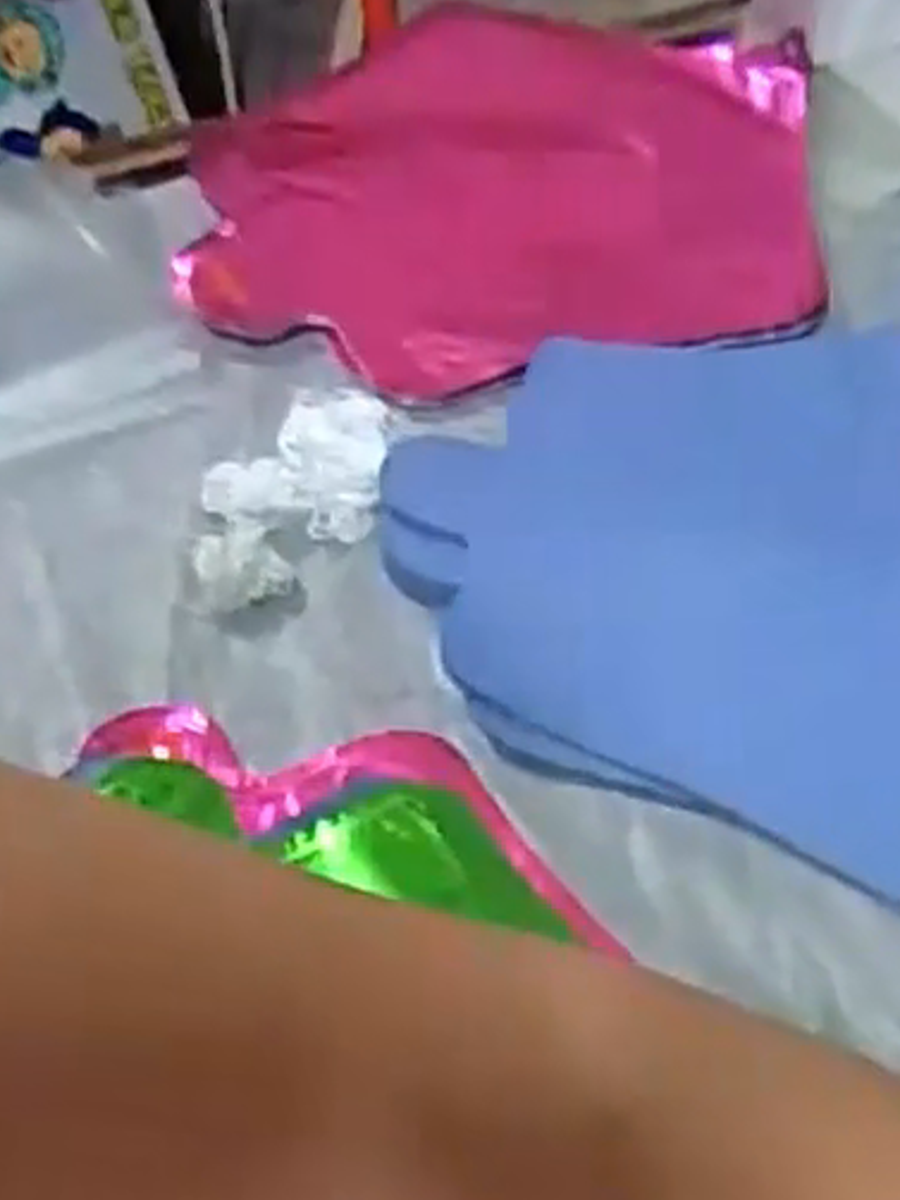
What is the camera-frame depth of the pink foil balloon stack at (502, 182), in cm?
59.0
